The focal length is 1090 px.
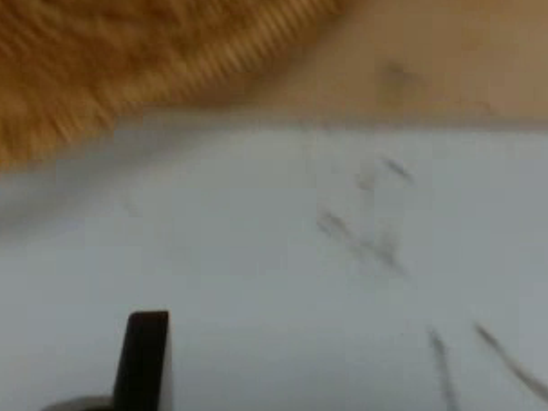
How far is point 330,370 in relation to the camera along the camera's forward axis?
0.389 m

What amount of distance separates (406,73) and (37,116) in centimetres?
12.2

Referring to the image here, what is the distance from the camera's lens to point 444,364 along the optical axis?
376mm

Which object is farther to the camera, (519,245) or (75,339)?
(75,339)

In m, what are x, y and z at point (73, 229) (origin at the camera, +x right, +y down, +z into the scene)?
(-0.077, 0.009, 0.418)

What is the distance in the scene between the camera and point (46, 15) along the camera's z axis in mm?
401

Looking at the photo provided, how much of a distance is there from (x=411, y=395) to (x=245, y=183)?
95 millimetres

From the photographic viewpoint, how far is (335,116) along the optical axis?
1.226 feet

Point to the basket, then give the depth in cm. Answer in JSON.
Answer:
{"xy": [105, 55], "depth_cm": 39.0}

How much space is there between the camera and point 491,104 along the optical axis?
0.362 m

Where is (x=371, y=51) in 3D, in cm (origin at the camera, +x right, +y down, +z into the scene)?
(3.3, -5.2, 36.8)

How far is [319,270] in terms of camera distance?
0.388 m

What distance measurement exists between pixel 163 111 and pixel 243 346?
3.60 inches

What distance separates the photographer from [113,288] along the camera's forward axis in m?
0.414

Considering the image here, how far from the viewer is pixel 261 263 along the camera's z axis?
39.5 centimetres

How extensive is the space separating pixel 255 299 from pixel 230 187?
4.2 centimetres

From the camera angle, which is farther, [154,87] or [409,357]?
[409,357]
